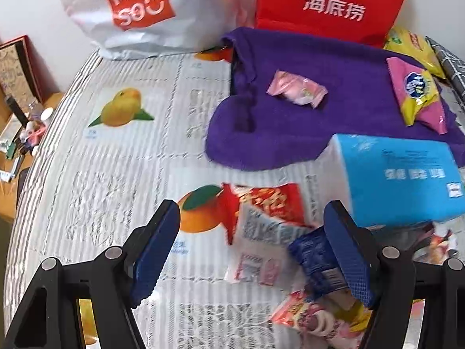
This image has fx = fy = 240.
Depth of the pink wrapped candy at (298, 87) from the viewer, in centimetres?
Around 27.0 centimetres.
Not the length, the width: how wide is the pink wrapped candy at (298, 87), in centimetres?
It measures about 3.3 centimetres.
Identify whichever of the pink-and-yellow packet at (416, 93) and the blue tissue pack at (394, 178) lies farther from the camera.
My answer is the pink-and-yellow packet.
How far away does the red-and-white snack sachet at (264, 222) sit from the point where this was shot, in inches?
It's about 7.0 inches away.
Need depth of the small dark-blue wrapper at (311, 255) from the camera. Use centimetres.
15.7 centimetres, roughly.
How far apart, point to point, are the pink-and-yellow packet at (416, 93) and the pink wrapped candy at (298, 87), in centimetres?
Around 17.4 centimetres, point to point.
